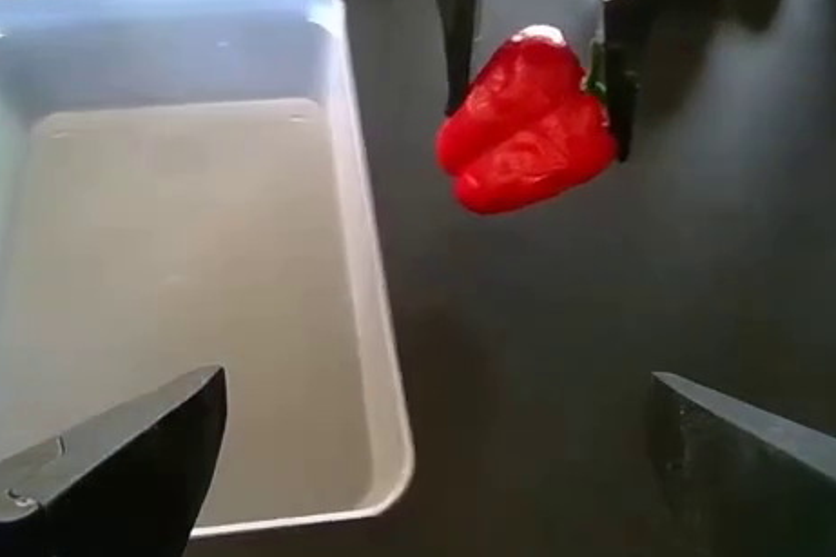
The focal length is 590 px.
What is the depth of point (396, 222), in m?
0.301
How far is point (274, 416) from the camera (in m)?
0.248
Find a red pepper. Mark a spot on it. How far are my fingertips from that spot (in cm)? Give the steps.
Where the fingertips would meet: pixel (420, 402), depth ≈ 11.0 cm
Red pepper: pixel (528, 146), depth ≈ 23.0 cm
Forward = object depth − fingertip depth = 23.0 − 11.0 = 12.0 cm
Right of the fingertips ≈ 5.4 cm
Down from the fingertips ≈ -7.9 cm
Straight-line distance = √(forward² + right² + down²) = √(12.0² + 5.4² + (-7.9)²) = 15.3 cm
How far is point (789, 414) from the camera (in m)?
0.264
